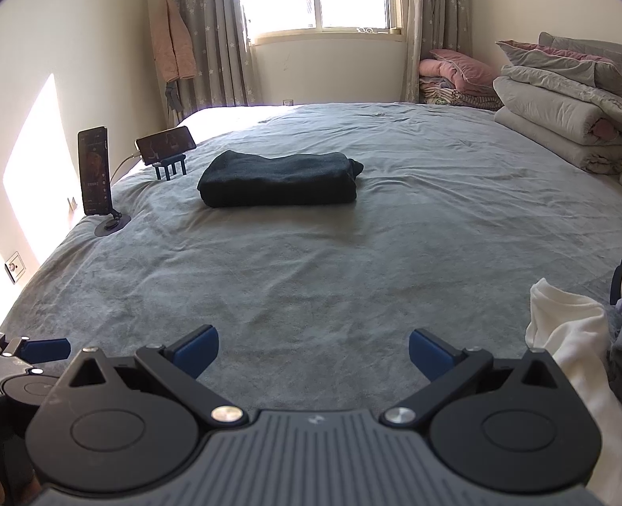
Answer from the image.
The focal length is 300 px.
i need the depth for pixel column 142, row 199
56.3 cm.
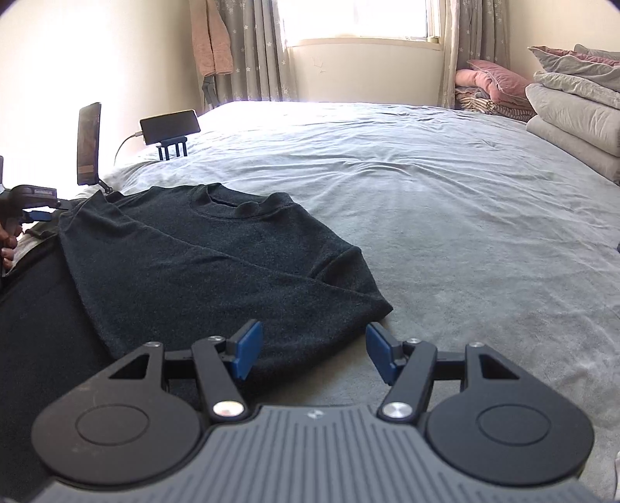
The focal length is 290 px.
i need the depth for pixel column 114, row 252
28.6 cm.
